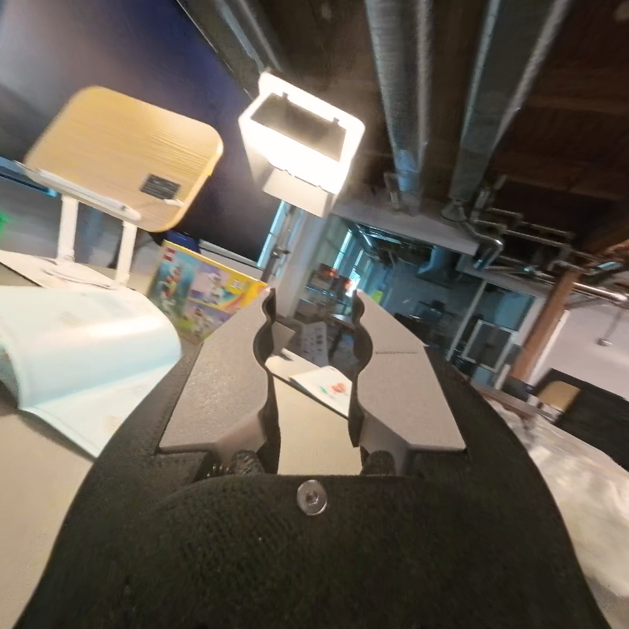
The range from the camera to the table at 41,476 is 6.4 inches.
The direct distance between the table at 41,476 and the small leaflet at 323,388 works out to 14.7 inches.
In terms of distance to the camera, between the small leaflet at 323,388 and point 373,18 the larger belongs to point 373,18.
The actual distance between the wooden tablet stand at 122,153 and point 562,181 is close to 170.2 inches.
